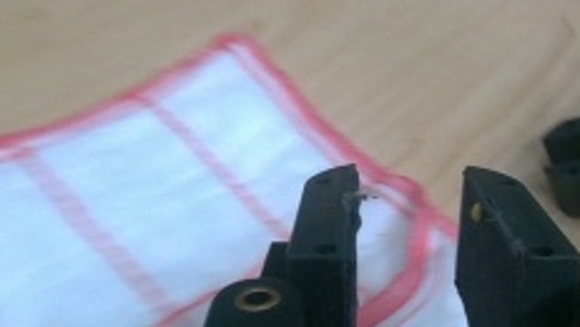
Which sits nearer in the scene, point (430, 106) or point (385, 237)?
point (385, 237)

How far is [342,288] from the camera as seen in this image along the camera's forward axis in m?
0.07

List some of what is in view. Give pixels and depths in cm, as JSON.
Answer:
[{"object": "folded red hem", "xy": [204, 147], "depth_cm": 19.9}]

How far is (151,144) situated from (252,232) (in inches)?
1.92

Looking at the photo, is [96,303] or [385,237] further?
[385,237]

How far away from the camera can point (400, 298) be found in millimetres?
173

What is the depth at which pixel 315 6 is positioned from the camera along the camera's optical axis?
0.889 feet

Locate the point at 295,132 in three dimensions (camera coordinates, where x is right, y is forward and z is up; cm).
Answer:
(0.2, 21.0, 1.2)

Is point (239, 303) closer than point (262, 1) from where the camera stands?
Yes

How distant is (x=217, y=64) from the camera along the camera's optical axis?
224 millimetres

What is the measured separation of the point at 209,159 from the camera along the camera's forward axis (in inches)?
7.70

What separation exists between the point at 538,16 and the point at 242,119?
0.18 metres

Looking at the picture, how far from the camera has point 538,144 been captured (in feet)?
0.73

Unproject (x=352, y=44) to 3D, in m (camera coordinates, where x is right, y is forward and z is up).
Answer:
(0.030, 0.255, 0.055)

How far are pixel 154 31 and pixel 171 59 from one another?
0.02m

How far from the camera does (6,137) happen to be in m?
0.19

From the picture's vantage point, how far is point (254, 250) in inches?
6.87

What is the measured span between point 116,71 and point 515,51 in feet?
0.60
